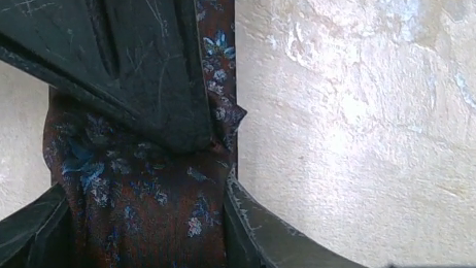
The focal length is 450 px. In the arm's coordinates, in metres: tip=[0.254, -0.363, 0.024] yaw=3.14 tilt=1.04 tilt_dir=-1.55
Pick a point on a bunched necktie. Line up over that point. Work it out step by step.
Bunched necktie: pixel (146, 266)
Where the gripper would land: (154, 177)
Gap right in the picture ≈ 0.001 m
Gap up in the picture ≈ -0.024 m
Picture right, in the arm's axes = (cos(yaw), sin(yaw)) = (cos(3.14), sin(3.14)) = (-1.000, 0.002)
Picture up, in the arm's axes = (-sin(yaw), cos(yaw)) = (-0.002, -1.000)
Move = gap right * picture right + gap up * picture up = 0.001 * (-1.000, 0.002) + (-0.024) * (-0.002, -1.000) = (-0.001, 0.024) m
New position = tip + move = (0.254, -0.363) + (-0.001, 0.024) = (0.253, -0.339) m
Distance to move = sqrt((-0.001)^2 + 0.024^2) = 0.024 m
Already lined up (within 0.02 m)? 0.024 >= 0.02, so no
